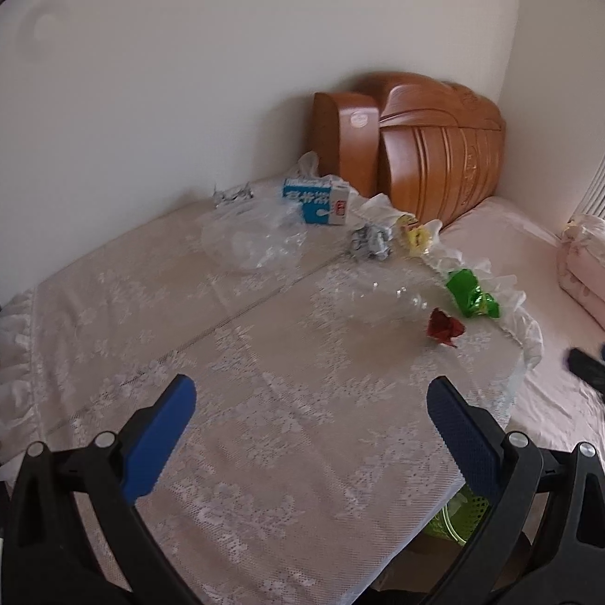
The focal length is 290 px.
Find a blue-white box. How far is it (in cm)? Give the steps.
Position in the image: (322, 200)
Edge pixels: (314, 223), (316, 178)
Apparent span = sqrt((316 - 314)**2 + (223 - 178)**2) = 45 px
True span ~ 7.3 cm
Depth = focal length * true span / apparent span = 290 * 7.3 / 45 = 47.0 cm
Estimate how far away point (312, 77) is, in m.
0.470
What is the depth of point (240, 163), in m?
0.515
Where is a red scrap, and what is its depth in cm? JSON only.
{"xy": [444, 328], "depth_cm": 31.0}
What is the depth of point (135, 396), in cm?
24.7
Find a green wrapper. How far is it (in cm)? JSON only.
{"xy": [464, 286], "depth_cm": 33.2}
